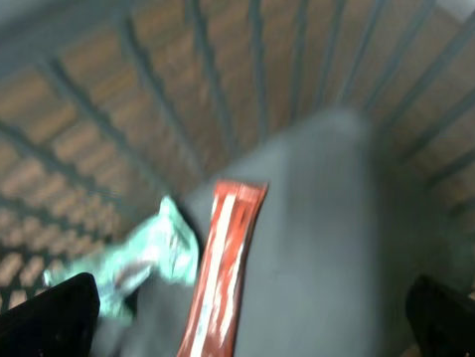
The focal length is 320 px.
Between the pale green snack packet near (159, 248) and the red-brown bar, which would max() with key set to pixel x return, the pale green snack packet near (159, 248) or the red-brown bar? The red-brown bar
If this photo were printed and then turned round through a half circle, which side would the pale green snack packet near (159, 248) be on, right or left? Right
